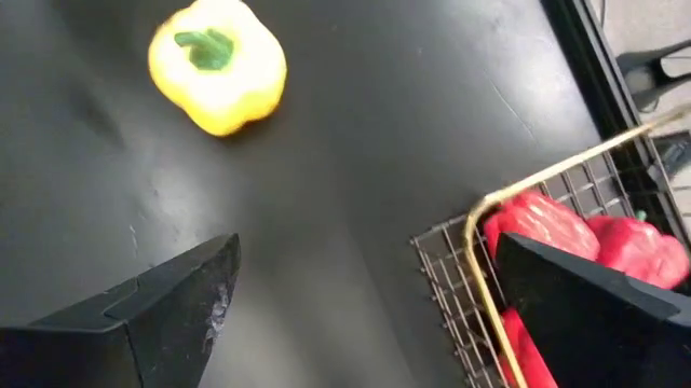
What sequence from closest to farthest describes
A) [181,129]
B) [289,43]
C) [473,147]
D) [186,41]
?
[186,41] < [181,129] < [289,43] < [473,147]

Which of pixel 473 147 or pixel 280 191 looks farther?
pixel 473 147

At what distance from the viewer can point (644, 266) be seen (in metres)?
0.275

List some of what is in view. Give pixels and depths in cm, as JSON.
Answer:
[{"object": "pepper", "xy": [219, 65], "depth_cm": 20.8}]

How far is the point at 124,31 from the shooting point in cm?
25.7

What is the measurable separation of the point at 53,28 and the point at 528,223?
0.371 metres

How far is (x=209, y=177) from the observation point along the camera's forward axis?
0.863 ft

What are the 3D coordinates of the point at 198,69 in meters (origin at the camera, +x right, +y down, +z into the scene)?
(-0.089, -0.074, 0.209)

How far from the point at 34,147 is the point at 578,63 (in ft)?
1.552

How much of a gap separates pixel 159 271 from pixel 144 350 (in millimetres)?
19

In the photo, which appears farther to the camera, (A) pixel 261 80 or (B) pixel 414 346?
(B) pixel 414 346

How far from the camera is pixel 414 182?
30.3cm

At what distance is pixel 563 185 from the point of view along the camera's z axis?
0.341m

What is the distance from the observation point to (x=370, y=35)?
0.305 meters

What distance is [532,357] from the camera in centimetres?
25.1

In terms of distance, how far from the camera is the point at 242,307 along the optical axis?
260 millimetres

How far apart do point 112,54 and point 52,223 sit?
126mm

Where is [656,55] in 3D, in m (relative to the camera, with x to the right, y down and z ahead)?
(1.210, -0.544, 1.373)
